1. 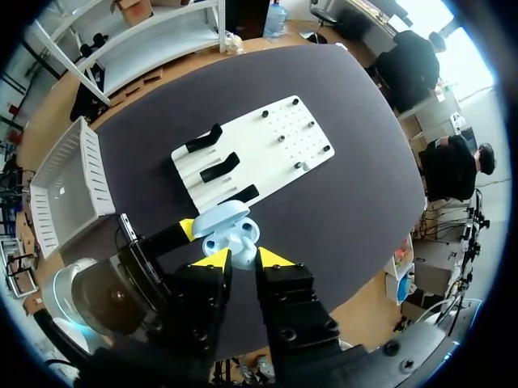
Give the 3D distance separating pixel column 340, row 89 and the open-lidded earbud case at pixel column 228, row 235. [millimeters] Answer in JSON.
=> {"estimate_mm": 469}
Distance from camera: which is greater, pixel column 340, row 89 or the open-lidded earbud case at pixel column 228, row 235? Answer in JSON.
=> {"estimate": "pixel column 340, row 89"}
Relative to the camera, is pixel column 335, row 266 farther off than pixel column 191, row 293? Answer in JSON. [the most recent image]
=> {"estimate": true}
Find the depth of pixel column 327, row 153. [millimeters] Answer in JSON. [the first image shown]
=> {"estimate_mm": 326}
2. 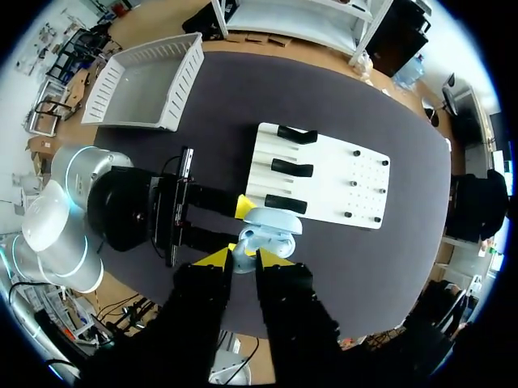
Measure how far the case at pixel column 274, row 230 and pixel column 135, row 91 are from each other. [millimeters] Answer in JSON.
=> {"estimate_mm": 498}
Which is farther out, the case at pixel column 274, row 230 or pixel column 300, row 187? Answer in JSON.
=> {"estimate": "pixel column 300, row 187"}
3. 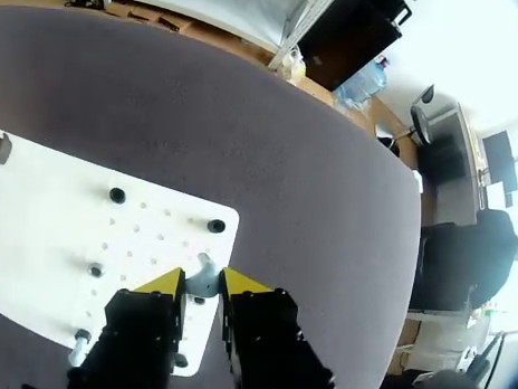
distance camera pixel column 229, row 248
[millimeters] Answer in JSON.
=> {"estimate_mm": 192}
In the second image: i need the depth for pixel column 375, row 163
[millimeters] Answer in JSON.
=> {"estimate_mm": 282}
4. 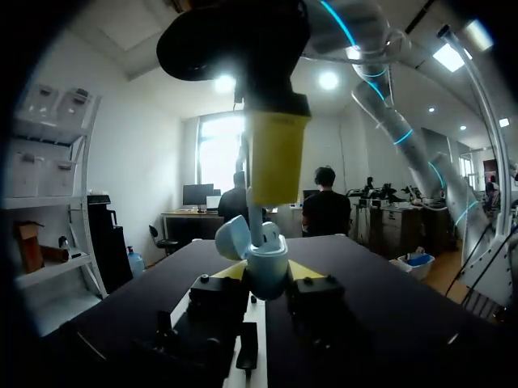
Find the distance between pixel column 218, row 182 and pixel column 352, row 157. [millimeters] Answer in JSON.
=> {"estimate_mm": 2521}
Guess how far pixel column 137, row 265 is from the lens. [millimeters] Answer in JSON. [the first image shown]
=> {"estimate_mm": 128}
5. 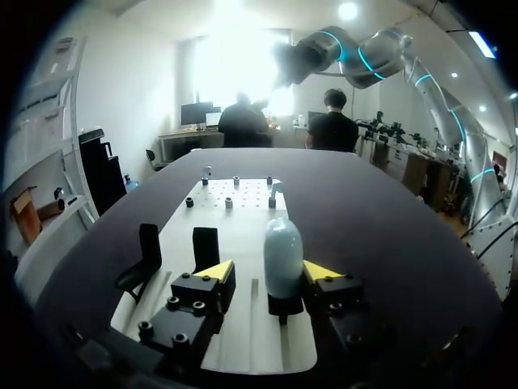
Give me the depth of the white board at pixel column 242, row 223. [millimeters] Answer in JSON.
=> {"estimate_mm": 203}
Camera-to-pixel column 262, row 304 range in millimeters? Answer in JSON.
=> {"estimate_mm": 109}
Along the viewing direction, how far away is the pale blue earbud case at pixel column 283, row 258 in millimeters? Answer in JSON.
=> {"estimate_mm": 91}
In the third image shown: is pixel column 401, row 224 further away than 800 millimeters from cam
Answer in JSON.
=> {"estimate": false}
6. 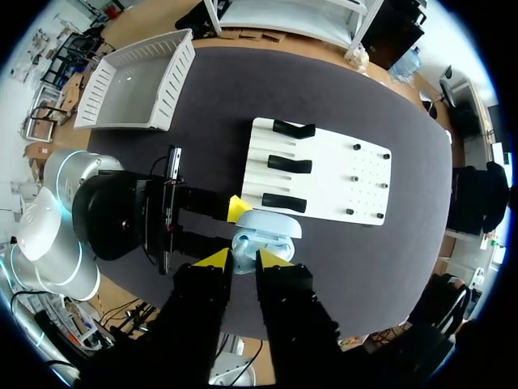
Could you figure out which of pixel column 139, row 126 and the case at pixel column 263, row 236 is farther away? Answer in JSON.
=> {"estimate": "pixel column 139, row 126"}
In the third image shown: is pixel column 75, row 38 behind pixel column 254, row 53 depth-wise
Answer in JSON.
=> {"estimate": false}
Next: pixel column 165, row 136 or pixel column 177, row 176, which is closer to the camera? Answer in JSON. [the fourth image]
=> {"estimate": "pixel column 165, row 136"}
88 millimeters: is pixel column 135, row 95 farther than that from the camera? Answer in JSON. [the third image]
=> {"estimate": true}
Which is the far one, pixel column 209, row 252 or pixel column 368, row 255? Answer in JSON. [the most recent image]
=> {"estimate": "pixel column 368, row 255"}
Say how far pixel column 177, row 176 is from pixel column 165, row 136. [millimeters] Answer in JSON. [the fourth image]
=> {"estimate_mm": 738}
